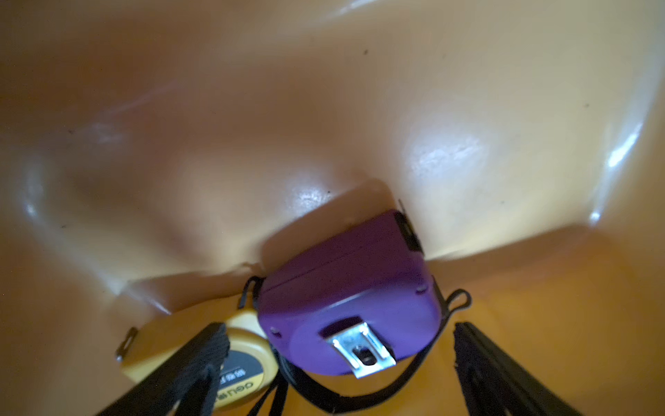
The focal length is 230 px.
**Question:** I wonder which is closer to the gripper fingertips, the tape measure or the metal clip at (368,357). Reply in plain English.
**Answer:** Weighing the tape measure against the metal clip at (368,357), the one closer to the hand is the metal clip.

